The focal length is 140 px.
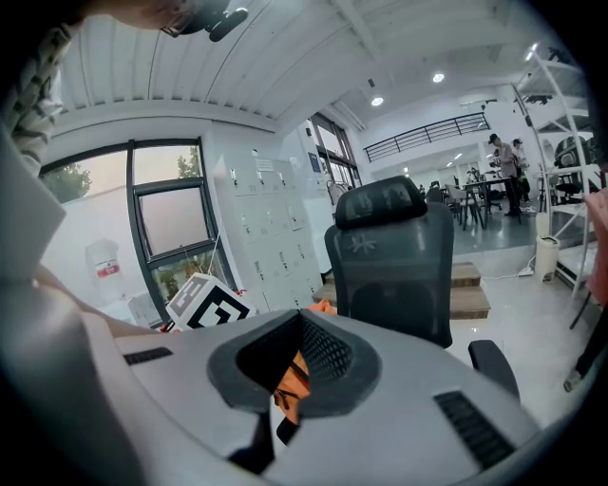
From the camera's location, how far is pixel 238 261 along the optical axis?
1.41 m

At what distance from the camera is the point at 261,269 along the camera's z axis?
1.30 meters

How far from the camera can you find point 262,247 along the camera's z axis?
1.34 meters

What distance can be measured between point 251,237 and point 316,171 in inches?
90.57

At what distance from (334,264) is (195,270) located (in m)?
1.73

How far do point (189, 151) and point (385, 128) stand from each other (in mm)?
5622

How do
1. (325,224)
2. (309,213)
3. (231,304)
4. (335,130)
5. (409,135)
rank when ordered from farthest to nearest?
(335,130) → (409,135) → (325,224) → (309,213) → (231,304)

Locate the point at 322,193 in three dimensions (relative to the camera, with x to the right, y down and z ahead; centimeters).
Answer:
(40.6, -100.3, 292.3)

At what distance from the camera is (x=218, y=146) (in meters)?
1.50

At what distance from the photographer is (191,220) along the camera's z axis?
5.029 feet

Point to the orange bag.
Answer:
(290, 383)

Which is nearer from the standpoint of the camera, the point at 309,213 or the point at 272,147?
the point at 309,213

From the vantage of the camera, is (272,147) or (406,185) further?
(272,147)

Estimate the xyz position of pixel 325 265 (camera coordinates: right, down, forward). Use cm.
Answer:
(30.2, 33.6, 192.6)

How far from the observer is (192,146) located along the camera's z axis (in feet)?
4.88

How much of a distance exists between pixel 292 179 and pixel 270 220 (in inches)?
25.55

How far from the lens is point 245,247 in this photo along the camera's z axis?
3.994 ft

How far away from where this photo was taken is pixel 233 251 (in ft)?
4.75
